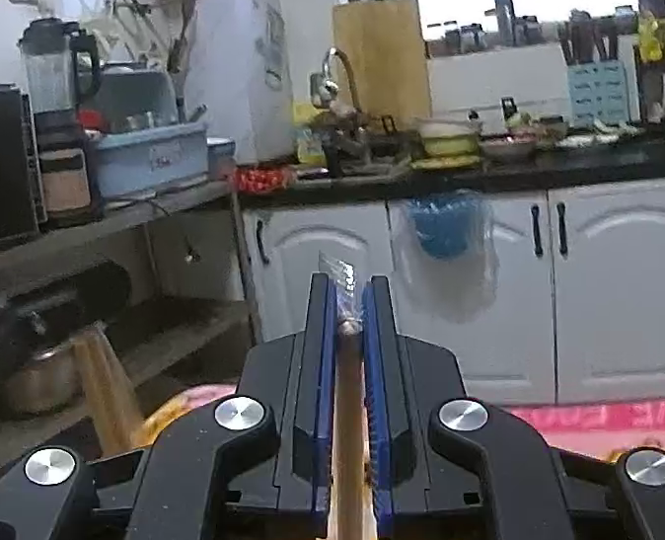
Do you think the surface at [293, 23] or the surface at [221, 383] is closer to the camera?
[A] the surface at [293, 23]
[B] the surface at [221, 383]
B
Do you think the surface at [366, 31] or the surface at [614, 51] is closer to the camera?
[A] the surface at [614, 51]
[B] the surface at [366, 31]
A
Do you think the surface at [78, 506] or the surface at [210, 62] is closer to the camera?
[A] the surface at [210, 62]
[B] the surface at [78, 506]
B
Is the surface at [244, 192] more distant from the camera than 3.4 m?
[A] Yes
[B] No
B
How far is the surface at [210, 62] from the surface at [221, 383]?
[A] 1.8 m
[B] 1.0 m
B
